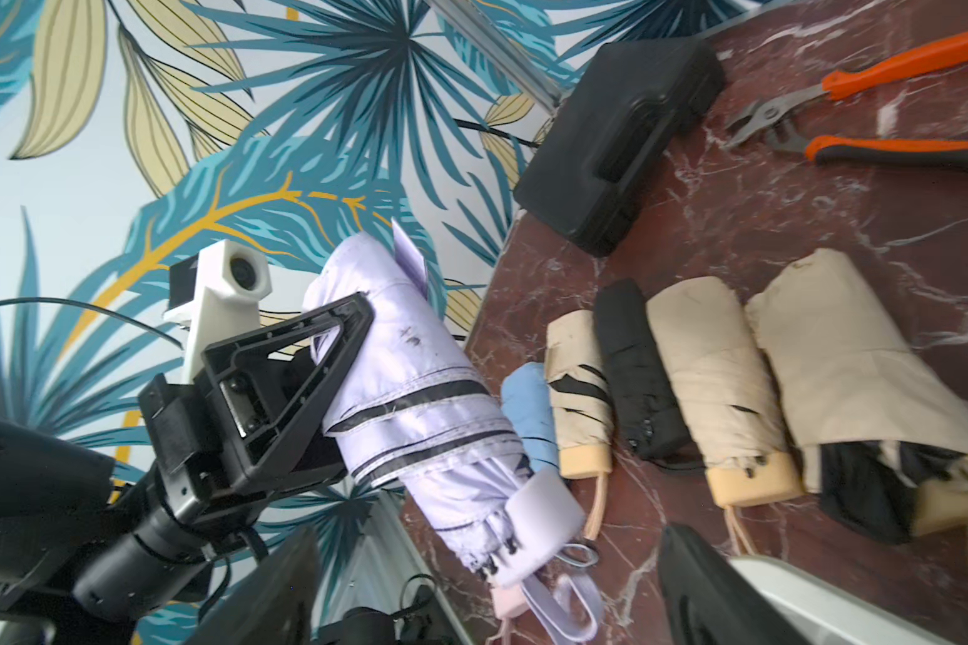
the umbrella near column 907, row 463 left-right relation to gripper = right
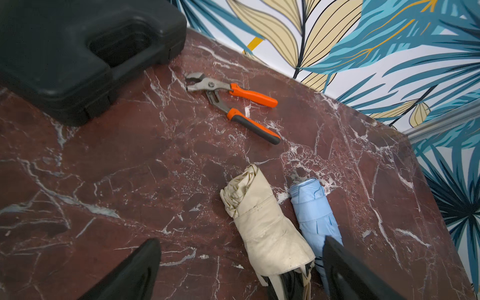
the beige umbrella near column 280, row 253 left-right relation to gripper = right
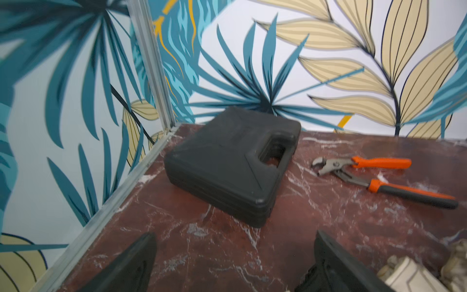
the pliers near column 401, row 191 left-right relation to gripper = right
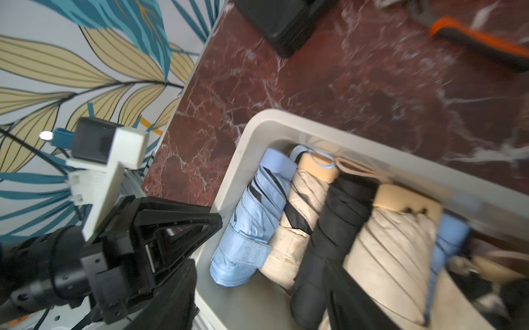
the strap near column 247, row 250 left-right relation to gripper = left
